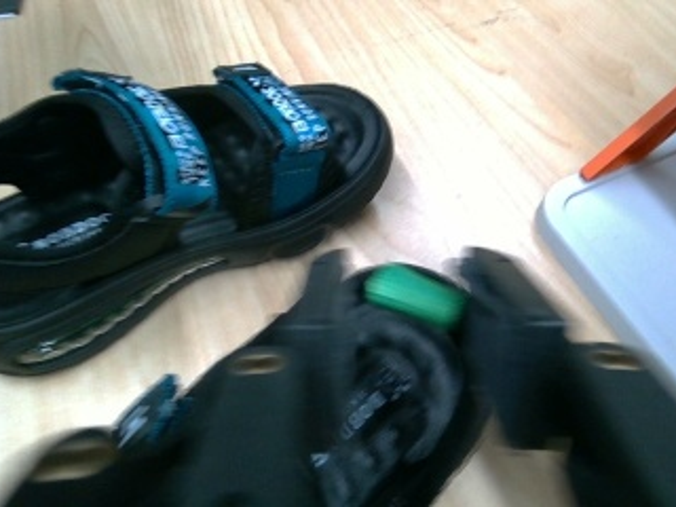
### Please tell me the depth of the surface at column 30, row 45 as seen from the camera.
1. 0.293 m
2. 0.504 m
1

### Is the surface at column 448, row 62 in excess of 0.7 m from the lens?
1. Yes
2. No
2

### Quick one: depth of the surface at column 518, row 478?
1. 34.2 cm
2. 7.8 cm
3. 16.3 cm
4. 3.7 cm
3

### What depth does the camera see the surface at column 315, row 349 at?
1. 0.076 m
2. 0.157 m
1

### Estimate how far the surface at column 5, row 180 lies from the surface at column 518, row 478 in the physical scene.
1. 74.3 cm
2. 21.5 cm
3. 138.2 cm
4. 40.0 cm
2

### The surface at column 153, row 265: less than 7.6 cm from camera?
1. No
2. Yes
1

